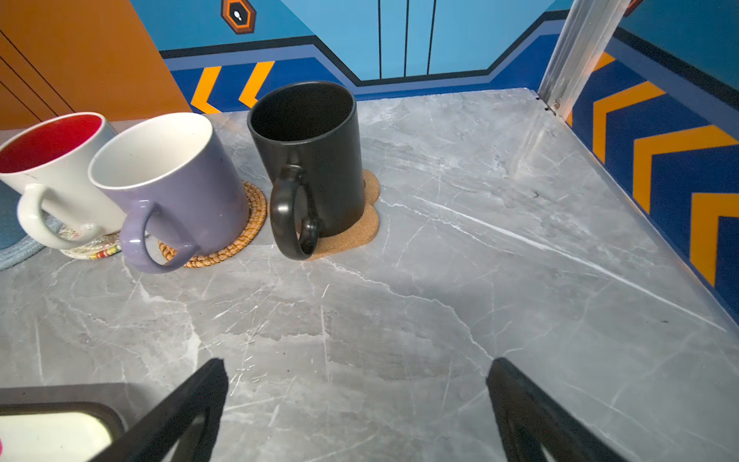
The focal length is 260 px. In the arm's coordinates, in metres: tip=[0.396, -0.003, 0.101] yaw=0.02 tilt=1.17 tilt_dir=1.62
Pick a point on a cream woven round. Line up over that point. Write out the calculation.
Cream woven round: pixel (92, 251)
Where the gripper would land: (369, 408)
Gap right in the picture ≈ -0.265 m
Gap up in the picture ≈ 0.122 m
Picture right, in the arm's axes = (cos(yaw), sin(yaw)) = (cos(0.02), sin(0.02)) = (1.000, 0.020)
Picture up, in the arm's axes = (-sin(yaw), cos(yaw)) = (-0.020, 1.000)
Move = gap right × picture right + gap up × picture up = -0.265 × (1.000, 0.020) + 0.122 × (-0.020, 1.000) = (-0.267, 0.117) m
New position = tip + move = (0.396, -0.003) + (-0.267, 0.117) = (0.129, 0.114) m
Length of the move = √((-0.267)² + 0.117²) = 0.292 m
Lined up before the move (within 0.02 m)? 0.292 ≥ 0.02, so no
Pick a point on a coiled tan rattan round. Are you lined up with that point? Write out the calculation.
Coiled tan rattan round: pixel (239, 240)
Where the gripper would land: (369, 408)
Gap right in the picture ≈ -0.119 m
Gap up in the picture ≈ 0.127 m
Picture right, in the arm's axes = (cos(yaw), sin(yaw)) = (cos(0.02), sin(0.02)) = (1.000, 0.020)
Picture up, in the arm's axes = (-sin(yaw), cos(yaw)) = (-0.020, 1.000)
Move = gap right × picture right + gap up × picture up = -0.119 × (1.000, 0.020) + 0.127 × (-0.020, 1.000) = (-0.122, 0.125) m
New position = tip + move = (0.396, -0.003) + (-0.122, 0.125) = (0.274, 0.122) m
Length of the move = √((-0.122)² + 0.125²) = 0.175 m
Lined up (within 0.02 m)? 0.175 ≥ 0.02, so no
